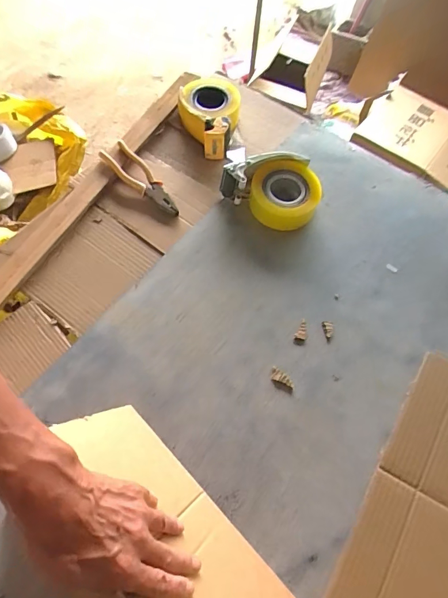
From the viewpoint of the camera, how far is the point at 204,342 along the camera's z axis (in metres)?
0.61

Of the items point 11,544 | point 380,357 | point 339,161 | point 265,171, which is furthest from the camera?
point 339,161

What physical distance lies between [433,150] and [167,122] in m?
1.08

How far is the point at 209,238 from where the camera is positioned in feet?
2.30

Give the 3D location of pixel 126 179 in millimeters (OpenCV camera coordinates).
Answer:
(-180, -221, 748)

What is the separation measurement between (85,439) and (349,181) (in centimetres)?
62.7

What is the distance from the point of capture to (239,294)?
25.96 inches

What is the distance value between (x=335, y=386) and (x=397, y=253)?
27.1 centimetres

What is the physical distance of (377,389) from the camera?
1.981 feet

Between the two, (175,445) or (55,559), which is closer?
(55,559)

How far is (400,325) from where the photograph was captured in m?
0.65

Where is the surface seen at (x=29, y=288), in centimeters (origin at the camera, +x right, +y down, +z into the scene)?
(-32.3, -1.7, 67.1)

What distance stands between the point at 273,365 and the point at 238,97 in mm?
531

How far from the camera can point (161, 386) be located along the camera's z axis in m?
0.60

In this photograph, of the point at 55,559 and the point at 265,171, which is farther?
the point at 265,171

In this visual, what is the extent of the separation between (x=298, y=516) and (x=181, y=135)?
69.6 centimetres

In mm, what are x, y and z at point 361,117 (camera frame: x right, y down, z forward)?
(562, -741, 1657)

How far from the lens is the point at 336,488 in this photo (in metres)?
0.54

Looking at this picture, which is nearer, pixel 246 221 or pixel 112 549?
pixel 112 549

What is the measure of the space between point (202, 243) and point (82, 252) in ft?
0.69

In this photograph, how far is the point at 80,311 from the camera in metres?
0.66

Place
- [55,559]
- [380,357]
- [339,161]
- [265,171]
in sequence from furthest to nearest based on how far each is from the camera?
[339,161] > [265,171] > [380,357] > [55,559]

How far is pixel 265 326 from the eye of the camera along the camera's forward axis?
0.64 meters
